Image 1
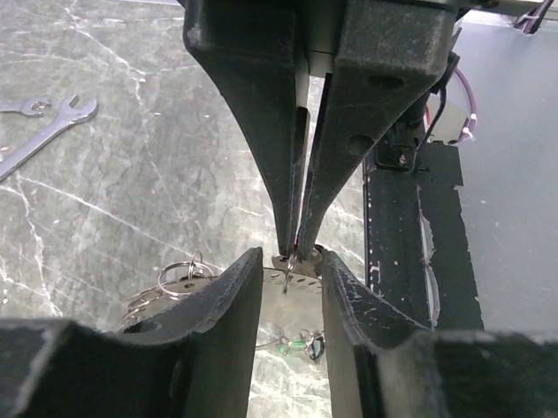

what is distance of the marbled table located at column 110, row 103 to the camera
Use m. 0.541
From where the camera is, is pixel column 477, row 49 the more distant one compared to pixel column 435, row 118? yep
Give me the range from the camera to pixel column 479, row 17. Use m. 0.665
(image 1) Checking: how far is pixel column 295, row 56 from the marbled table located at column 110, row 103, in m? 0.525
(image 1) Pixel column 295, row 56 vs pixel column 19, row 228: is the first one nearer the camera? yep
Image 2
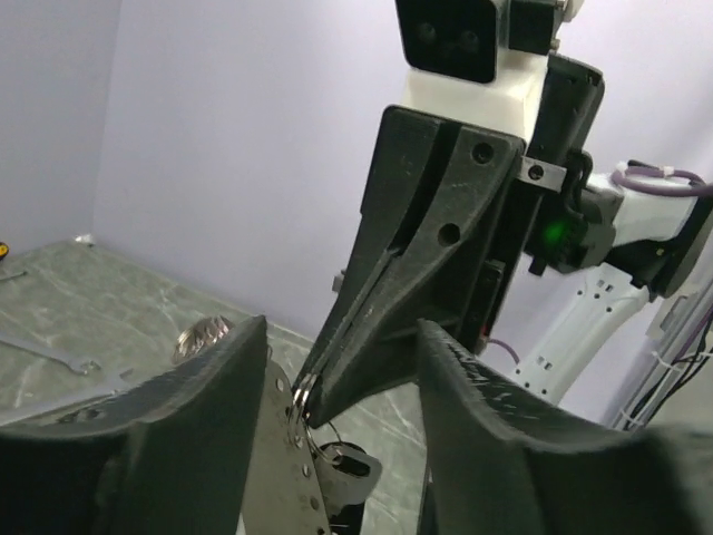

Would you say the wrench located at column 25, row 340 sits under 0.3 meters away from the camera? nope
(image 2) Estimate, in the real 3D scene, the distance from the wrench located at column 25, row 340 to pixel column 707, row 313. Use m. 0.921
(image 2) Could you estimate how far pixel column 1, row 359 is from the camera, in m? 0.557
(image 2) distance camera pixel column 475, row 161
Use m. 0.179
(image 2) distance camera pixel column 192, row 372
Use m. 0.098
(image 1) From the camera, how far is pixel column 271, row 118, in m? 0.104
